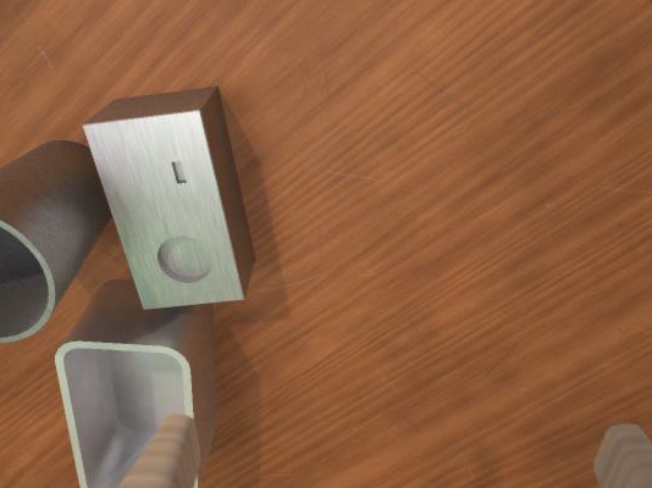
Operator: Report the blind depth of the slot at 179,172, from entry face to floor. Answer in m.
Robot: 0.004
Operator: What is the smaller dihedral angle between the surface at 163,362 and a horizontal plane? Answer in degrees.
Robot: 0
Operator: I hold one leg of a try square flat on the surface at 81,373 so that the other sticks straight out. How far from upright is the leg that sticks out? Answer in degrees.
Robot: 90
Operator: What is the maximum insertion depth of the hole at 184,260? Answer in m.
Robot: 0.006
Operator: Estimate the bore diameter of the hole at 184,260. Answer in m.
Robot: 0.028
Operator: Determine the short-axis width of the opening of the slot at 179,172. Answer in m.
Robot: 0.005
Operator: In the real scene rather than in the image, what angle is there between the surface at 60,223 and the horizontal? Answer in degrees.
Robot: 87
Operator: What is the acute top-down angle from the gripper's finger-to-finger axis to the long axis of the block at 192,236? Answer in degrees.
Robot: 82
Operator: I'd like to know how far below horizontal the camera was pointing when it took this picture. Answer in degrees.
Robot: 62
